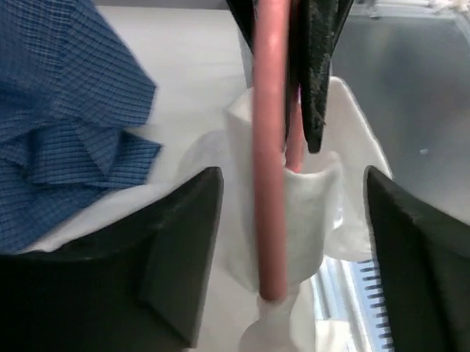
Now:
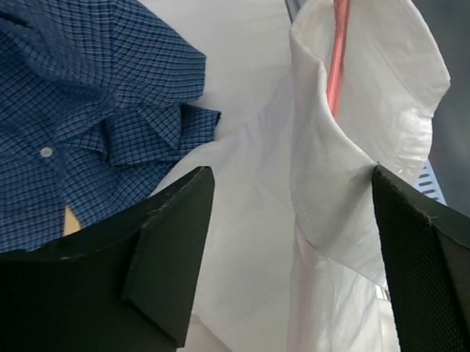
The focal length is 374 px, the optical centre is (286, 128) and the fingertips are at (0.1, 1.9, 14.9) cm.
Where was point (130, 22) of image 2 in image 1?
[85, 28]
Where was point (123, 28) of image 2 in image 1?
[77, 32]
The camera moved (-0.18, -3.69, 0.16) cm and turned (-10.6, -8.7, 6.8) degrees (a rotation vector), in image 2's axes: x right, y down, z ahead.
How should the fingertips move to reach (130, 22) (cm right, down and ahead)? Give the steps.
In image 1: (85, 28)
Lens distortion: small
Corrected for the turn = (85, 28) rotated by (10.6, 8.7, -6.8) degrees = (129, -19)
Parallax in y = -19 - 22 = -41 px
Pixels from centre = -19 - 128 = -147 px
Depth = (focal length * move down - pixels from centre * move ahead) / parallax = (374 * (-3.69) - (-147) * 0.16) / (-41) = (-1380.06 - (-23.52)) / (-41) = -1356.54 / (-41) = 33.1 cm
Right of the camera: about -14.0 cm
Down from the camera: about -9.5 cm
Offset = (right, down, depth) - fingertips = (-14.0, -9.5, 33.1) - (0.1, 1.9, 14.9) = (-14.1, -11.4, 18.2) cm
Between the fingers? no
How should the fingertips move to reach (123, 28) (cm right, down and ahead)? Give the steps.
In image 1: (77, 32)
Lens distortion: small
Corrected for the turn = (77, 32) rotated by (10.6, 8.7, -6.8) degrees = (123, -13)
Parallax in y = -13 - 28 = -41 px
Pixels from centre = -13 - 128 = -141 px
Depth = (focal length * move down - pixels from centre * move ahead) / parallax = (374 * (-3.69) - (-141) * 0.16) / (-41) = (-1380.06 - (-22.56)) / (-41) = -1357.5 / (-41) = 33.1 cm
Right of the camera: about -14.6 cm
Down from the camera: about -9.0 cm
Offset = (right, down, depth) - fingertips = (-14.6, -9.0, 33.1) - (0.1, 1.9, 14.9) = (-14.7, -10.9, 18.2) cm
Between the fingers? no
